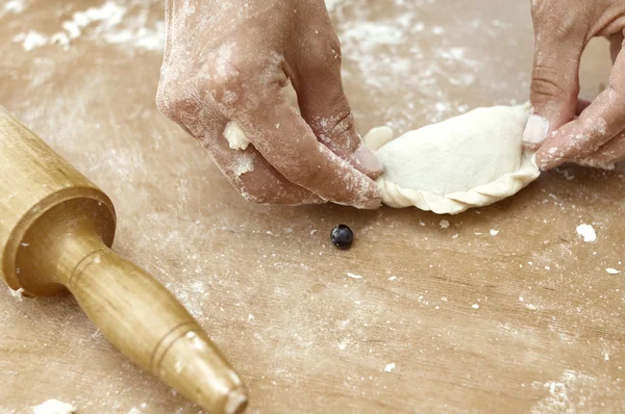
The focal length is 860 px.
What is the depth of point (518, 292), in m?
0.344
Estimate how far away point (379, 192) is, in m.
0.366
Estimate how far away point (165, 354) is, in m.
0.288
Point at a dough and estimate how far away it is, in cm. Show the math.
Position in the image: (456, 160)
Opposite edges: (379, 177), (533, 152)
Size in pixels = sqrt((533 - 379)^2 + (177 - 152)^2) = 156 px
Real size ≈ 6.8 cm
Distance = focal length * real size / size in pixels = 860 * 6.8 / 156 = 37.5 cm
